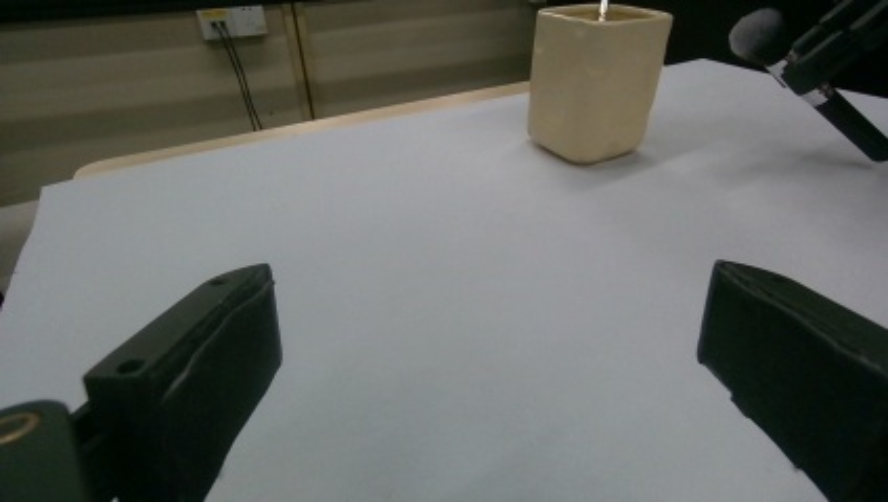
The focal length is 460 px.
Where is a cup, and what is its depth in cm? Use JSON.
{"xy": [595, 67], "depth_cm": 32.3}
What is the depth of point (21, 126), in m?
1.13
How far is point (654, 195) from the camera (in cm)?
33.3
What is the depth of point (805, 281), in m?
0.25
